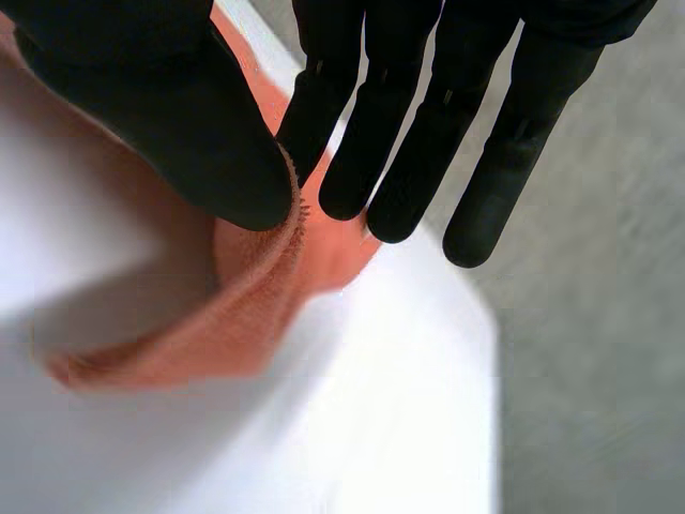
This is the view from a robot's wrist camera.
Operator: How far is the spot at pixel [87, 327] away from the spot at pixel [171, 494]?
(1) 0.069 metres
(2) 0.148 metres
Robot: 1
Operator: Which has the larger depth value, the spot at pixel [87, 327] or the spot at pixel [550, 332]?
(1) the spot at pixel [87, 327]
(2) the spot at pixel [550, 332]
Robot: 2
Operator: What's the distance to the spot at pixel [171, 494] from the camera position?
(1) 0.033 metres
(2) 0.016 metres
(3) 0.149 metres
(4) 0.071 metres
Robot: 3
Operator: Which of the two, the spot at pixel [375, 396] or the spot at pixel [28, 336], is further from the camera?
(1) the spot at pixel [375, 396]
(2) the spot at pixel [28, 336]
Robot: 1
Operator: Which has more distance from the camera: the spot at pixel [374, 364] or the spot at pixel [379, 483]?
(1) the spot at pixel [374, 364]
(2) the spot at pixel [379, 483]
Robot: 1
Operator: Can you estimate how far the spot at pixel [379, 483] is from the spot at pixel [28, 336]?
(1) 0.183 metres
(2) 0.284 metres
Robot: 1
